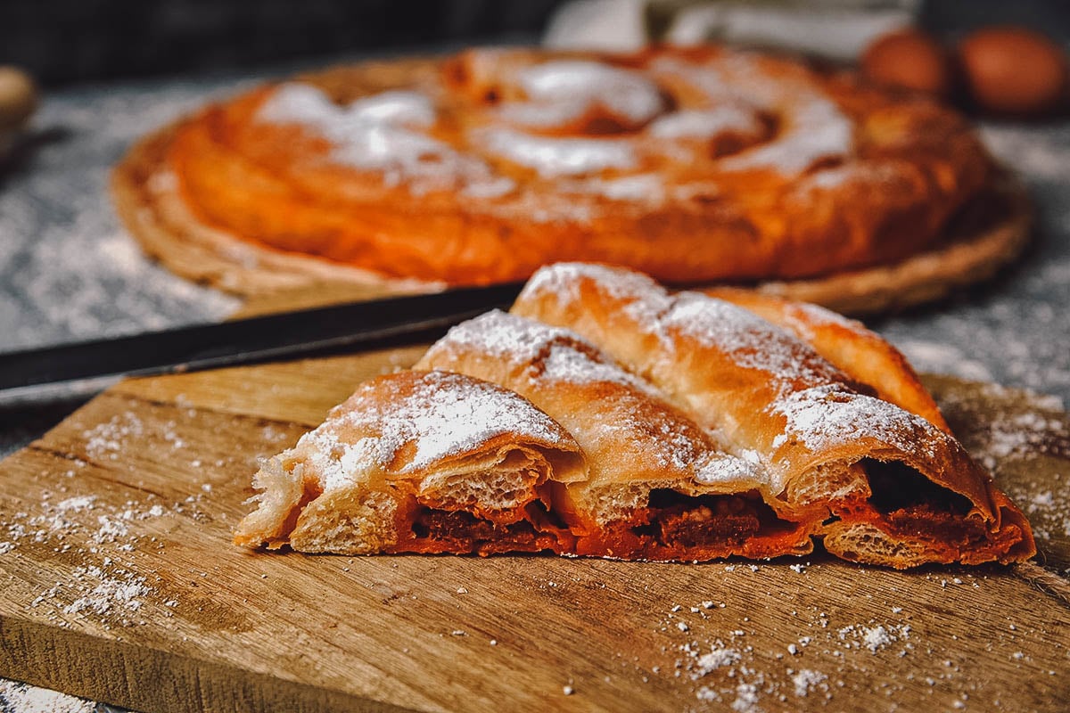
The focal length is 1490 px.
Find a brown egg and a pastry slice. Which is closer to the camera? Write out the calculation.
Brown egg: pixel (909, 62), depth ≈ 70.6 cm
Pastry slice: pixel (795, 422), depth ≈ 35.2 cm
Depths: 35.2 < 70.6
Closer: pastry slice
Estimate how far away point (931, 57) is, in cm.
70.7
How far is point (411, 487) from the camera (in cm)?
34.5
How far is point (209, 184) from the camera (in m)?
0.525
